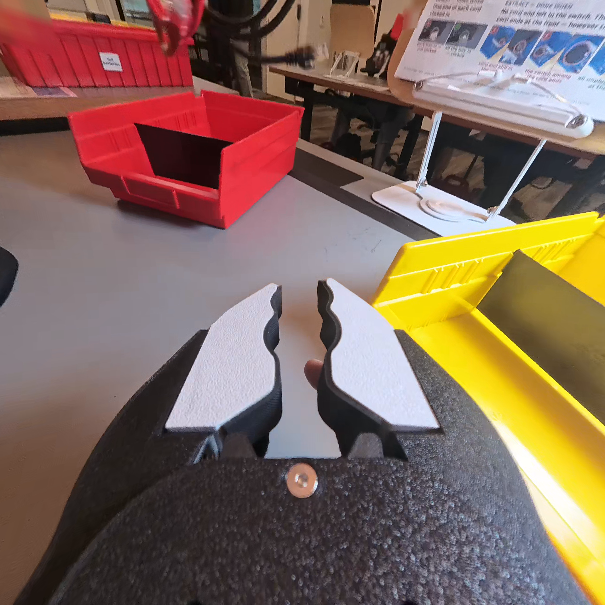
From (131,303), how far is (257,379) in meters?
0.233

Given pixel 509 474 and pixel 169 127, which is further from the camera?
pixel 169 127

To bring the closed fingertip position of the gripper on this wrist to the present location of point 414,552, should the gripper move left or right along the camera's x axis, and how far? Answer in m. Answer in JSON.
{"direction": "right", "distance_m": 0.019}

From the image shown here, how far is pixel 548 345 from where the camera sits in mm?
227

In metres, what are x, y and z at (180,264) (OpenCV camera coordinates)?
(-0.141, -0.044, 0.294)

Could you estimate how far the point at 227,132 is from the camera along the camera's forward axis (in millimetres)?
519

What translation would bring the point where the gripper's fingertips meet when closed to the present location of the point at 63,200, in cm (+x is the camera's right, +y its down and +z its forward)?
(-34.2, -13.7, 21.9)

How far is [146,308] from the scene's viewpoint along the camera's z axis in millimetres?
246

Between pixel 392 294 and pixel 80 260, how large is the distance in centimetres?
33.1

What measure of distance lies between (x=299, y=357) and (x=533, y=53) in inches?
16.91

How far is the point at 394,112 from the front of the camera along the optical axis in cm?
154.6

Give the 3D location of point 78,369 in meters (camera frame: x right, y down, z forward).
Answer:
(-0.175, 0.053, 0.199)

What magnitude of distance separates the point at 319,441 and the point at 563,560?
0.123 meters

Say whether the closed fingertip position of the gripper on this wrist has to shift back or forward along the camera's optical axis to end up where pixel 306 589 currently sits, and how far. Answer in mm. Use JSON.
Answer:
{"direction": "back", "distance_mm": 107}

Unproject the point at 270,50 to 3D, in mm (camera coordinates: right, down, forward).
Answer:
(-580, -4566, 4606)

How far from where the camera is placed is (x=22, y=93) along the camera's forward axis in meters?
0.515

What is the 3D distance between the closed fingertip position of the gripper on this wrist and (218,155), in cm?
33.1

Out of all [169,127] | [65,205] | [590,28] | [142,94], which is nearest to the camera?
[590,28]

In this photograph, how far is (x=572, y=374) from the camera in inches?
8.50

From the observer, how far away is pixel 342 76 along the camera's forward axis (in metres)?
1.798

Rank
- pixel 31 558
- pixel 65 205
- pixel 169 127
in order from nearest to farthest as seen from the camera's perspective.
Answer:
pixel 31 558
pixel 65 205
pixel 169 127

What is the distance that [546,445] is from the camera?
0.629 ft

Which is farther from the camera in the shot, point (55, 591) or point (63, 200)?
point (63, 200)

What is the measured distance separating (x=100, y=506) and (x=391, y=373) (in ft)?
0.242

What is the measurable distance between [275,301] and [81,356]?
0.643 feet

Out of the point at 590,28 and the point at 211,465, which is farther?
the point at 590,28

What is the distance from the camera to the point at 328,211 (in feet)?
1.371
